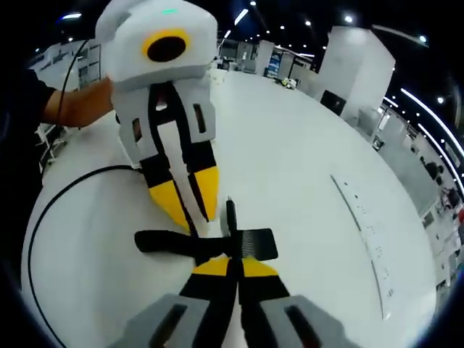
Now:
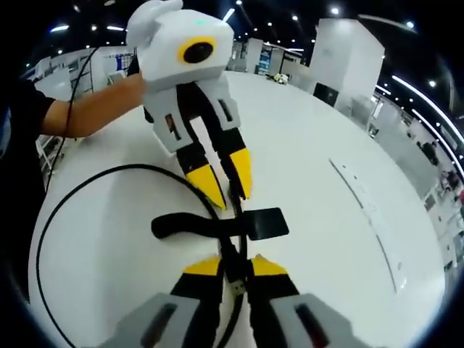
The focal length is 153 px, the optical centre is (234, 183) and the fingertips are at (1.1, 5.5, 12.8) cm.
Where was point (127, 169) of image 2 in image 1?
[116, 170]
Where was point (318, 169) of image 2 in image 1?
[316, 183]
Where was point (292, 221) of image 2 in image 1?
[282, 244]
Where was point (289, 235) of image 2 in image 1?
[278, 259]
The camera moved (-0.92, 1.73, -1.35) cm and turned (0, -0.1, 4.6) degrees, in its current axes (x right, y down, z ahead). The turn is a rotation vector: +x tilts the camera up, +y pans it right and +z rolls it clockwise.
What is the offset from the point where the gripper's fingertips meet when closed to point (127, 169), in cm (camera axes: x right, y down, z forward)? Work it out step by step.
In image 1: (116, 170)
Lens distortion: too large to triangulate
Depth by eye ≈ 18.3 cm
Right of the camera ≈ -15.5 cm
Down from the camera ≈ -2.1 cm
Offset = (right, down, depth) - fingertips = (-15.5, -2.1, 18.3) - (1.1, 5.5, 12.8) = (-16.6, -7.6, 5.5) cm
If I closed now, would that point be between the fingertips? no
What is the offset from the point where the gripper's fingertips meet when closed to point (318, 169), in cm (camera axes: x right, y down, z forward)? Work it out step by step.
In image 1: (316, 183)
Lens distortion: too large to triangulate
Depth by eye ≈ 24.0 cm
Right of the camera ≈ 14.9 cm
Down from the camera ≈ -2.5 cm
Offset = (right, down, depth) - fingertips = (14.9, -2.5, 24.0) - (1.1, 5.5, 12.8) = (13.8, -8.0, 11.2) cm
If I closed now, would that point be between the fingertips? no
